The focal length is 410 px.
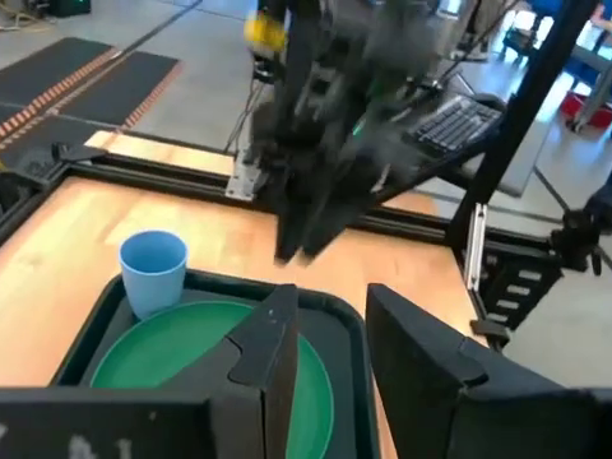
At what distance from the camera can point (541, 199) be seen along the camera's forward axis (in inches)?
121.70

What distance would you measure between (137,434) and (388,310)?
0.062 m

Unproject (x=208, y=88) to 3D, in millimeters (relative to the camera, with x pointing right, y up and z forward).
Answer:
(-762, 1098, 3208)

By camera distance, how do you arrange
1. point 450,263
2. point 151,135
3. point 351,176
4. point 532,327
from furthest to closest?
point 151,135
point 532,327
point 450,263
point 351,176

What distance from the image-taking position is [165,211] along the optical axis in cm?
70.4

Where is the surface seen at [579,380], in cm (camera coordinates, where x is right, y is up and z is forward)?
(118.1, -65.3, 178.2)

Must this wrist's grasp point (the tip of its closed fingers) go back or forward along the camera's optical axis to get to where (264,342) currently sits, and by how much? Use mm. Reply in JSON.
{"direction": "back", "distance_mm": 39}

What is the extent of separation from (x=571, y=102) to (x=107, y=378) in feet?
17.873

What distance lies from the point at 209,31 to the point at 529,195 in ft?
11.565

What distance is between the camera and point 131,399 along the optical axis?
3.4 cm

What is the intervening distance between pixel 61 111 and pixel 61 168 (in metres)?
2.143

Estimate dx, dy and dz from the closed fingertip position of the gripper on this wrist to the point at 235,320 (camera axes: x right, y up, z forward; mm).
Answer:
(-100, -98, 422)

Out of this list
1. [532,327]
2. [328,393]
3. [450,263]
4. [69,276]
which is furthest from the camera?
[532,327]

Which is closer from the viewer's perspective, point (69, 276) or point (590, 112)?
point (69, 276)

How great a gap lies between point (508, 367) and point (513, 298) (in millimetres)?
899

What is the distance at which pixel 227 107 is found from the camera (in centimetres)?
299.5

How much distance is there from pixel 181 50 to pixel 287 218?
3887 mm

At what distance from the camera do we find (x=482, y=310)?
678mm

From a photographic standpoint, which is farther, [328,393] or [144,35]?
[144,35]

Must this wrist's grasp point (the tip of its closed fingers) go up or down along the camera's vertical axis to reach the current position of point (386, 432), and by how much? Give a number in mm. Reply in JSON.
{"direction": "down", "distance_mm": 217}

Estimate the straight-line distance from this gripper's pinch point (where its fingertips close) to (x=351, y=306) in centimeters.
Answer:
49.8

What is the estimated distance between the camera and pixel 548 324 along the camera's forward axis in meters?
2.031

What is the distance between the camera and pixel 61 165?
0.711 metres

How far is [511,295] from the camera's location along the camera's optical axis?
854 millimetres

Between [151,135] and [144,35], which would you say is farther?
[144,35]

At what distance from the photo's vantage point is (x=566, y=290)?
228.2 centimetres

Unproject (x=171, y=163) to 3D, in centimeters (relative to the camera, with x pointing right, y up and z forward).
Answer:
(-26.5, 12.9, 80.8)
